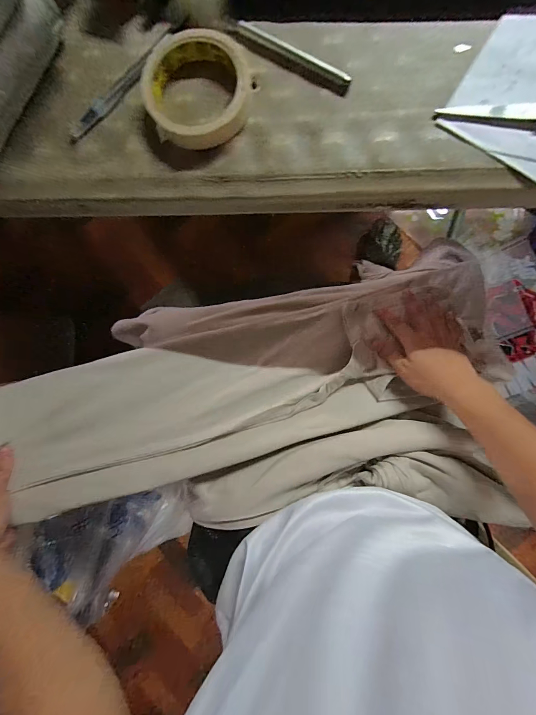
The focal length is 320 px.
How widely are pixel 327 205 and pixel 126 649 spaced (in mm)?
1493

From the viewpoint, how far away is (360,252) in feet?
3.201

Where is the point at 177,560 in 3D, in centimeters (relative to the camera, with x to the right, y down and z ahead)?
(-35.1, 78.3, 122.4)

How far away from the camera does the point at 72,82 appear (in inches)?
11.90

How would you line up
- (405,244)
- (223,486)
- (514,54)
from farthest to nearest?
(405,244) > (223,486) > (514,54)

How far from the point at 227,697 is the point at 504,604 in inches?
7.73

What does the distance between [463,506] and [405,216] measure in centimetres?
96.7

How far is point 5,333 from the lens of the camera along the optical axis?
2.933 ft

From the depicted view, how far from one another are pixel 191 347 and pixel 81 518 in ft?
1.307

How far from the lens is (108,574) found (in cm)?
68.7

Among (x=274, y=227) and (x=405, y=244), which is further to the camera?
(x=405, y=244)

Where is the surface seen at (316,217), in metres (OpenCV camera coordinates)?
(0.137, -0.392, 0.889)

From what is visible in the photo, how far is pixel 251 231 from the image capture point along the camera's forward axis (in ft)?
2.822

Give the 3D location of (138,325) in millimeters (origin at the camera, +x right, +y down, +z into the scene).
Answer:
(-198, -49, 484)

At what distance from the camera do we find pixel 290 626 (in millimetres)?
241

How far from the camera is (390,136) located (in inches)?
10.96

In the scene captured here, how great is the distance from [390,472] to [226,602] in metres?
0.252

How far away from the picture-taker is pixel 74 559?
561 millimetres

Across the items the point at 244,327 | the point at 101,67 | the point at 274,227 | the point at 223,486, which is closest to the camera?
the point at 101,67

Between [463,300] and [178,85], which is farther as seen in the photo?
[463,300]

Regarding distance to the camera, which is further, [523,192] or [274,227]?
[274,227]

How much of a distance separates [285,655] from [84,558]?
0.531 m

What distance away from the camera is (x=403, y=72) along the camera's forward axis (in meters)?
0.280
